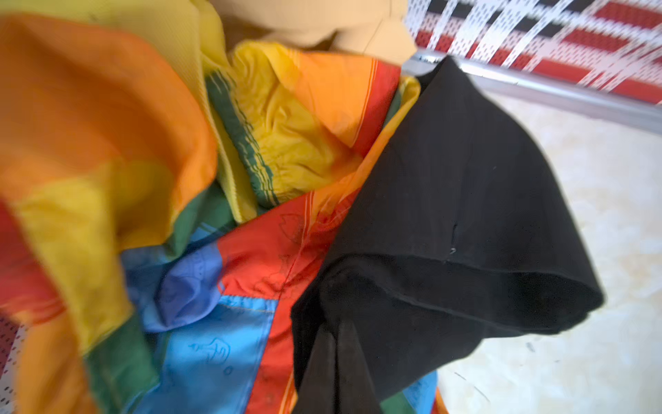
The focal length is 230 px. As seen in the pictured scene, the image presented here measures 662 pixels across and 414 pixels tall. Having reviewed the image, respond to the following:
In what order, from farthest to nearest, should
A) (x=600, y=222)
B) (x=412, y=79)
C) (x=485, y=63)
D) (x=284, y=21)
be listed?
(x=485, y=63)
(x=600, y=222)
(x=412, y=79)
(x=284, y=21)

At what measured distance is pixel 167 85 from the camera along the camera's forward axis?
0.09 m

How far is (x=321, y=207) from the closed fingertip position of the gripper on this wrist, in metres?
0.07

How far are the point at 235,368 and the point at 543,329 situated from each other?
243 millimetres

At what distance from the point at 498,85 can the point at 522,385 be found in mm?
341

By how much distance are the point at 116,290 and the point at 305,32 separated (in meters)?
0.16

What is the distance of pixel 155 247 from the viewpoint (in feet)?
0.35

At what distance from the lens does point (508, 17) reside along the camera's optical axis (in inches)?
10.90

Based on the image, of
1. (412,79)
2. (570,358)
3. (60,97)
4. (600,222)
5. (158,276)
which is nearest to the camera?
(60,97)

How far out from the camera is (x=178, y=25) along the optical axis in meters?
0.11

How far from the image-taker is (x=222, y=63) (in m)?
0.13

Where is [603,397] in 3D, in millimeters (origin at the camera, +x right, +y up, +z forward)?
(296, -199, 256)

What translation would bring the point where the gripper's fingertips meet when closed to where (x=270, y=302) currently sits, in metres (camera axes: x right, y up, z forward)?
(-0.036, -0.001, 0.038)

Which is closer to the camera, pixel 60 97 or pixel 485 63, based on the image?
pixel 60 97

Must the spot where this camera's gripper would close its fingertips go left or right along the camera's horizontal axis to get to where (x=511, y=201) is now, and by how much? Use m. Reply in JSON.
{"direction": "right", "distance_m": 0.150}

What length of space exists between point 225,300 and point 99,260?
0.07m

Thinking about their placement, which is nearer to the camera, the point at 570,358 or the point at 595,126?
the point at 570,358

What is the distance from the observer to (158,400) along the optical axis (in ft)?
0.40

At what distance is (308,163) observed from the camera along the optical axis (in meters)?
0.16

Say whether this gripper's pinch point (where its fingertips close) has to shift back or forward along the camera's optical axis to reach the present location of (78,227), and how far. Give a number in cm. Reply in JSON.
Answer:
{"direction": "back", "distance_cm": 2.6}

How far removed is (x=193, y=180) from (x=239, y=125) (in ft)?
0.16

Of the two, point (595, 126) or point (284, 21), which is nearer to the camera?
point (284, 21)

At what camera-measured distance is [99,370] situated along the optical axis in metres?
0.09

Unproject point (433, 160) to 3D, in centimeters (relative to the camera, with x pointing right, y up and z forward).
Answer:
(7.0, 2.9, 16.6)

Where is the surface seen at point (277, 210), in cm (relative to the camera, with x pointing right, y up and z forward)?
(-3.6, -0.3, 14.4)

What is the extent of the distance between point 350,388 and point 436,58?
0.39 metres

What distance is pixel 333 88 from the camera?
0.14m
